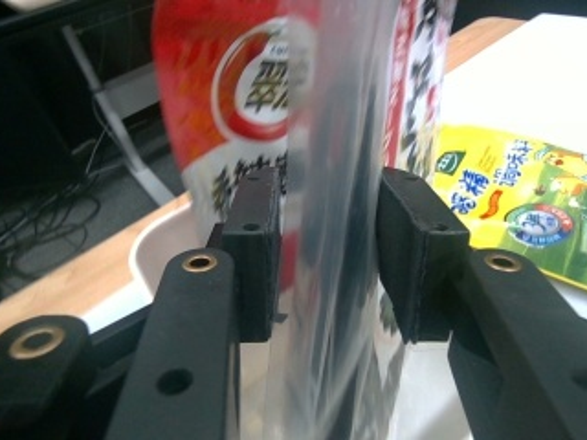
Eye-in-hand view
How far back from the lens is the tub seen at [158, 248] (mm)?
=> 223 mm
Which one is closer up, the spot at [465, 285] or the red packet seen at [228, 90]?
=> the spot at [465, 285]
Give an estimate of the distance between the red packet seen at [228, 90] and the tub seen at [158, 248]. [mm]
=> 96 mm
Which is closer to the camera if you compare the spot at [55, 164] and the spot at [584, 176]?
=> the spot at [584, 176]
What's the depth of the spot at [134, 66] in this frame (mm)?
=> 1732 mm
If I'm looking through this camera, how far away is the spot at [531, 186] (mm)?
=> 299 mm
